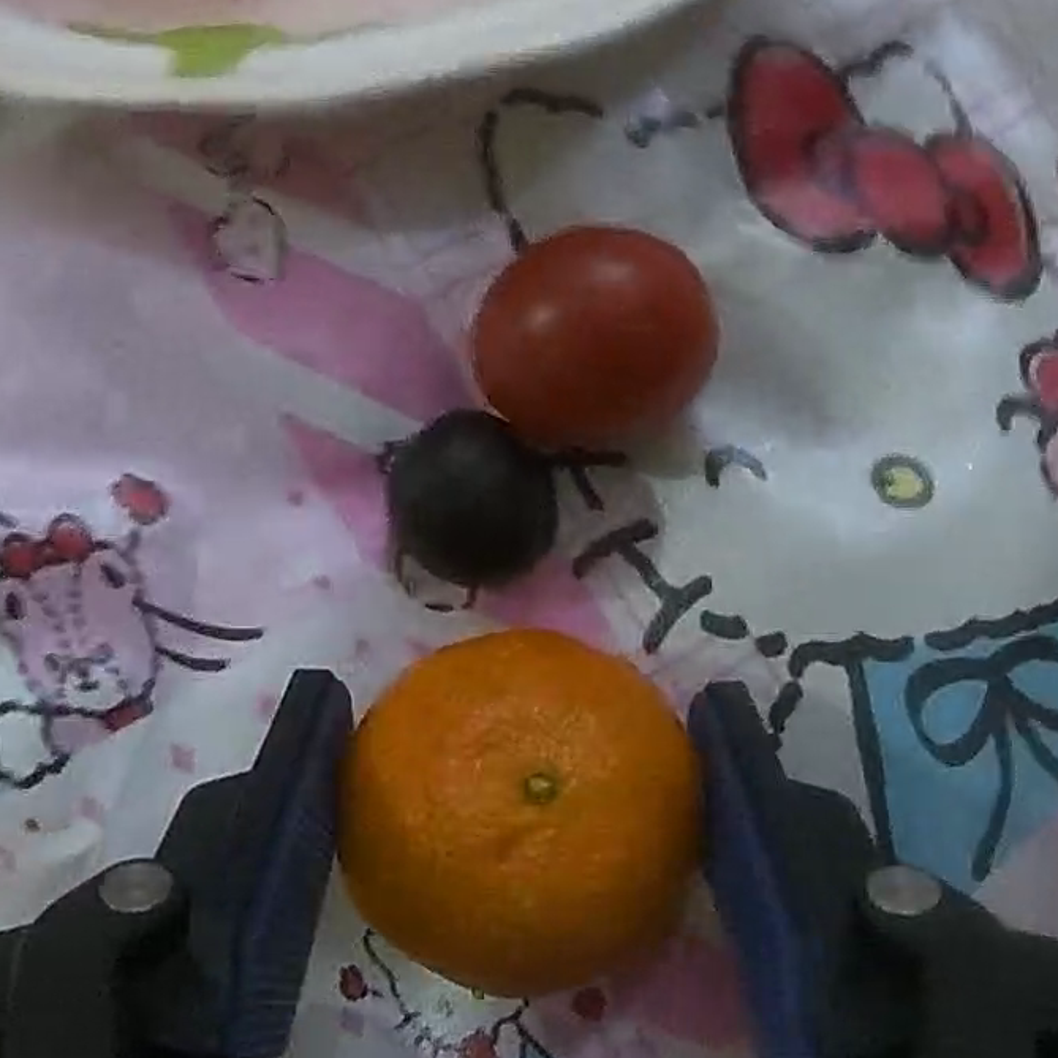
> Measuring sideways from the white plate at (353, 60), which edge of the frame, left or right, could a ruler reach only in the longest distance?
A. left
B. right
B
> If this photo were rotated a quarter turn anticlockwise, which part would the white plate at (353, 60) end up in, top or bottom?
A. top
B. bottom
B
